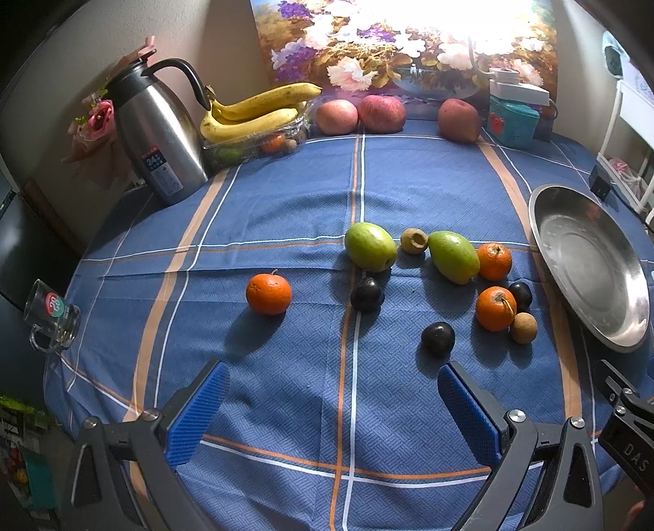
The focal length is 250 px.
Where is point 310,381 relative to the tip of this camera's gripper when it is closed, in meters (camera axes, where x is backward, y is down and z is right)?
(-0.051, 0.037, -0.016)

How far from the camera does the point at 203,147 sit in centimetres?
33.0

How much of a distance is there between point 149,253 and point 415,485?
414 millimetres

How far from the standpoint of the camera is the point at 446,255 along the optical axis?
0.614 feet

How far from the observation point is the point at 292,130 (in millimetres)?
321

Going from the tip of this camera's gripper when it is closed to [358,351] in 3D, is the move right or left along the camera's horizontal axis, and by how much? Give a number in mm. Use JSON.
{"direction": "right", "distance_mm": 22}

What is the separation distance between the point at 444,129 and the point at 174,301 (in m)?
0.447

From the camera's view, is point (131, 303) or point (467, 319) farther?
point (131, 303)

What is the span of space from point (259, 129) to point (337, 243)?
0.235m

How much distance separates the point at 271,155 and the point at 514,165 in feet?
1.256

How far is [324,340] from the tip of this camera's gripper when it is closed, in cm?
6.7

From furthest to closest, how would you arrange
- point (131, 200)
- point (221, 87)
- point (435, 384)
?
point (131, 200) > point (221, 87) > point (435, 384)

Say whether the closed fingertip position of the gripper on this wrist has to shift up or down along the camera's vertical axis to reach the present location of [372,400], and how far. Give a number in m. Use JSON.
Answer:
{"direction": "down", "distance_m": 0.048}

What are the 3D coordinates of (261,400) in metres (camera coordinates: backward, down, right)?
(-0.178, 0.089, -0.054)

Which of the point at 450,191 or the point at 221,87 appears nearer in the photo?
the point at 450,191

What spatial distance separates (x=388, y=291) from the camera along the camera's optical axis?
209 millimetres

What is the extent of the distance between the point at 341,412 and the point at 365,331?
6.7cm

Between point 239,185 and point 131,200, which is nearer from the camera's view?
point 239,185

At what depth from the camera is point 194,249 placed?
0.913 feet

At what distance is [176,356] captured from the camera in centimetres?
20.9

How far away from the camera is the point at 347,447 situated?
0.151 meters

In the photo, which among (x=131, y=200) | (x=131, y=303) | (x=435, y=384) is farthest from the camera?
(x=131, y=200)

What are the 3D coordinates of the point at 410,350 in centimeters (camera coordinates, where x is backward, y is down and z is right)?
(-18.3, 4.9, 6.1)

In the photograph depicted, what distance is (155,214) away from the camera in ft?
1.154

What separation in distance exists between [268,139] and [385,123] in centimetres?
18.5

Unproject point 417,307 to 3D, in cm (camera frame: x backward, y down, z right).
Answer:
(-19.9, 1.7, 7.2)

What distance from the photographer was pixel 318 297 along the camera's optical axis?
21.9 centimetres
